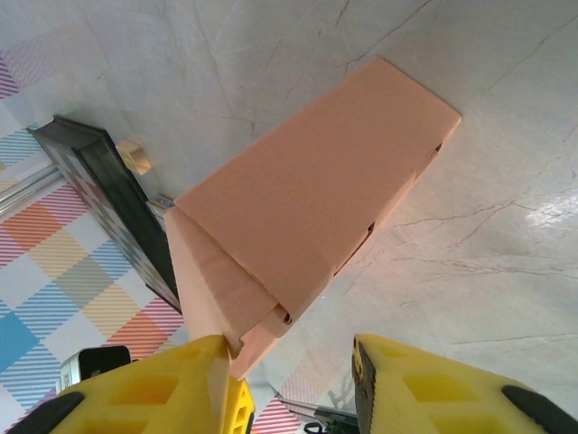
From the hand camera, give the box at [267, 230]'s vertical offset from the gripper centerline. (in inches) Round it. Answer in JSON. Positive means up.
Answer: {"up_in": 1}
